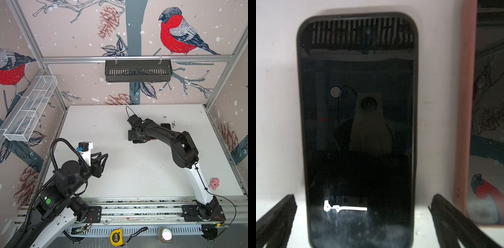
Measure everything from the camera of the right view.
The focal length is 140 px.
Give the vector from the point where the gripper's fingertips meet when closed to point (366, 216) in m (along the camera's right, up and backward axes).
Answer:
(0.003, -0.012, -0.004)

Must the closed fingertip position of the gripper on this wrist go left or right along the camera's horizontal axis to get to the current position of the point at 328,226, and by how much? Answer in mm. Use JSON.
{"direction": "left", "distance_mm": 25}

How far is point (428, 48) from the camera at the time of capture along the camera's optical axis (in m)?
0.099

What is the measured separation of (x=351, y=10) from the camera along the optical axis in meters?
0.092

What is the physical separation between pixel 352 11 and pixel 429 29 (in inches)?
2.12

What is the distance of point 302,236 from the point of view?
0.105 metres

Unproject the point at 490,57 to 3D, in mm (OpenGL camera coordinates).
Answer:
(67, 39, -94)

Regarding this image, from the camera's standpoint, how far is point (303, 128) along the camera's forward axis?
0.090 metres

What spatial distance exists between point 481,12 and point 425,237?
14.9 cm

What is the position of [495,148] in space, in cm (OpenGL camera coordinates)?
(7.4, -1.5, -10.1)

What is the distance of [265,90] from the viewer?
0.299 feet

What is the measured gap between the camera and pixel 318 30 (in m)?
0.085

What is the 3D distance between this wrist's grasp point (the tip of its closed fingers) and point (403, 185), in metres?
0.030

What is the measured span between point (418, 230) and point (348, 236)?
54 millimetres

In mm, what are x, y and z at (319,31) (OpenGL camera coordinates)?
(-40, 56, -85)

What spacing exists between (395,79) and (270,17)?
95 mm

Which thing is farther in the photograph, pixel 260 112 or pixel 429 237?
pixel 429 237

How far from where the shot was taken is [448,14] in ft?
0.320

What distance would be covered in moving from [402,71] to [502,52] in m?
0.060

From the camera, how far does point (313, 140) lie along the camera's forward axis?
92 millimetres

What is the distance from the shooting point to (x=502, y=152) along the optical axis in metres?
0.101

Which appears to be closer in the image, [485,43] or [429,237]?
[485,43]

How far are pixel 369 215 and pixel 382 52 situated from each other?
0.105 m

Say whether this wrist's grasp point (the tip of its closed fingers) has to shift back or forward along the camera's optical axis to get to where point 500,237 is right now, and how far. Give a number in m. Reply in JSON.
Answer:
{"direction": "forward", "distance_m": 0.024}
